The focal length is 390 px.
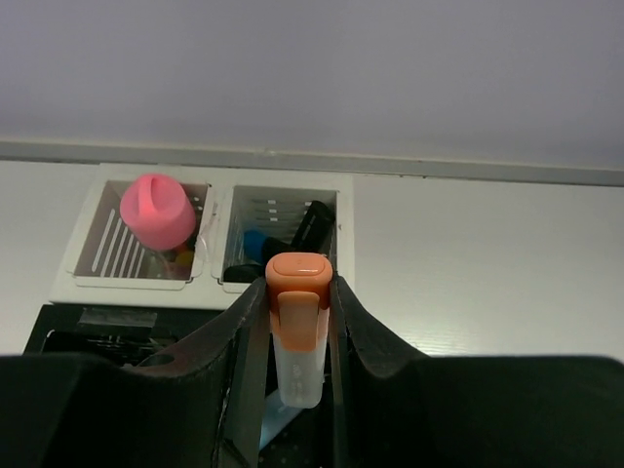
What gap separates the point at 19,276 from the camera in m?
0.374

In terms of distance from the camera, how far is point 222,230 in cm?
26.0

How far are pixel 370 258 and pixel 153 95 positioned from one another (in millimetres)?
282

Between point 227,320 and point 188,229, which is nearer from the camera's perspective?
point 227,320

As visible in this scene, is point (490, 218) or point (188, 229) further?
point (490, 218)

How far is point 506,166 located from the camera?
469 mm

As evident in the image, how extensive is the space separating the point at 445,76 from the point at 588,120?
0.179 meters

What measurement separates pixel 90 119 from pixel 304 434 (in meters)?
0.400

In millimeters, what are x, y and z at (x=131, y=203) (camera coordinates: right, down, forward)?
(-115, -21, 242)

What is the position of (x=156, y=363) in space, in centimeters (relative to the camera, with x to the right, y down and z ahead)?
(-2.9, 2.3, 7.1)

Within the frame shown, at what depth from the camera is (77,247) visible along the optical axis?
0.819 ft

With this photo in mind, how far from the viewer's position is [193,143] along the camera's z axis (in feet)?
1.520

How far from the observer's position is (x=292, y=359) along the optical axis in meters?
0.162

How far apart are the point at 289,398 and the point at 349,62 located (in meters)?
0.305

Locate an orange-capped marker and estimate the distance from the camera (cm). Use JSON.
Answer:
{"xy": [299, 278], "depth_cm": 13.3}

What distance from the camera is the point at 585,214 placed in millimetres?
432

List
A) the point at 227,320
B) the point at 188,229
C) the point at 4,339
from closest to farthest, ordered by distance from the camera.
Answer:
the point at 227,320, the point at 188,229, the point at 4,339

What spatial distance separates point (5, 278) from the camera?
37.2cm
